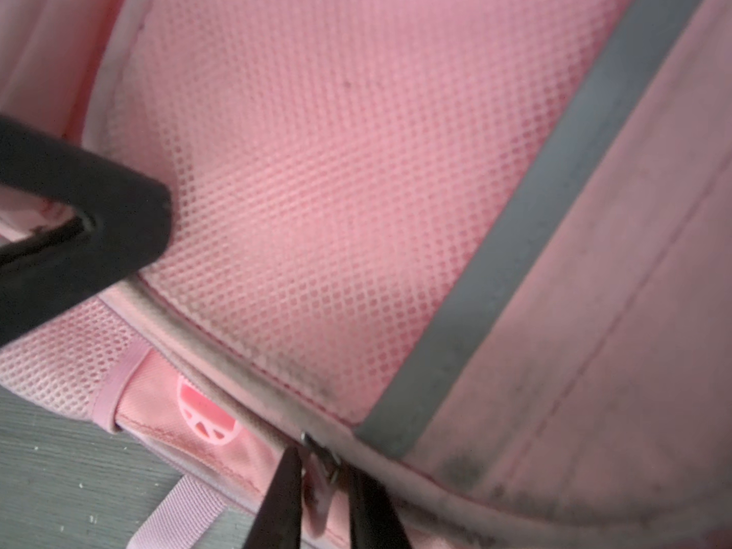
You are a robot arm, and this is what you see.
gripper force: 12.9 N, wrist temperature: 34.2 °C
- Report the depth value at the point at (316, 473).
- about 84 mm
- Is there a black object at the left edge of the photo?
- Yes, a black object sticks in from the left edge.
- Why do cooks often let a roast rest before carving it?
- Resting helps the meat keep its juices when it is cut.
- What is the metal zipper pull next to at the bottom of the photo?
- The zipper pull is next to the edge of the pink bag-like item.
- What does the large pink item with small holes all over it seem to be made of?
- Mesh fabric
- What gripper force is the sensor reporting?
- The gripper force is 12.9 N.
